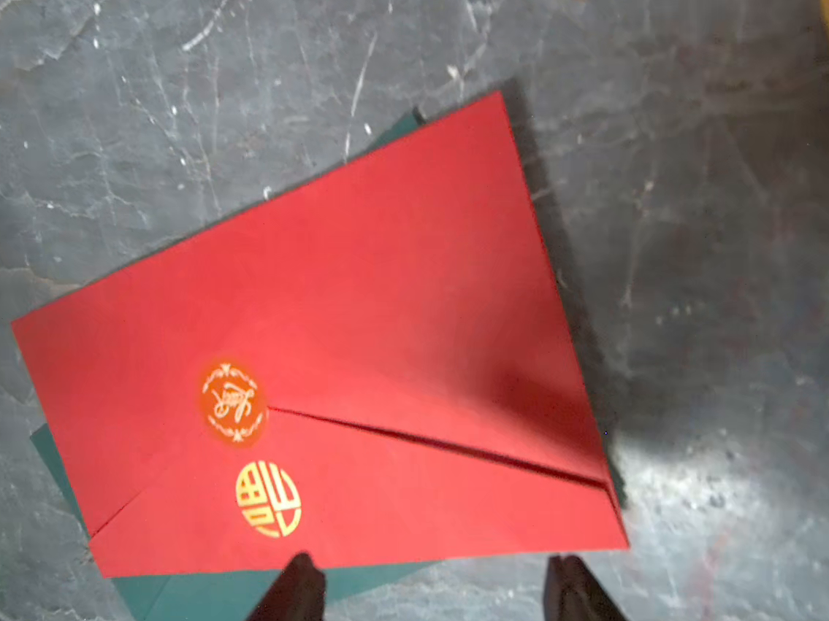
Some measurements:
### If the camera image were flipped horizontally, on which side of the green envelope at pixel x=188, y=609 would the red envelope at pixel x=315, y=384 appear, right or left?
Left.

### If the red envelope at pixel x=315, y=384 slid into the green envelope at pixel x=188, y=609, which way would the green envelope at pixel x=188, y=609 get knocked from the camera's view, left or right?
Left.

### To keep the orange round seal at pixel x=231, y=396 in the shot while discarding one half, right or left, which half goes?
Right.

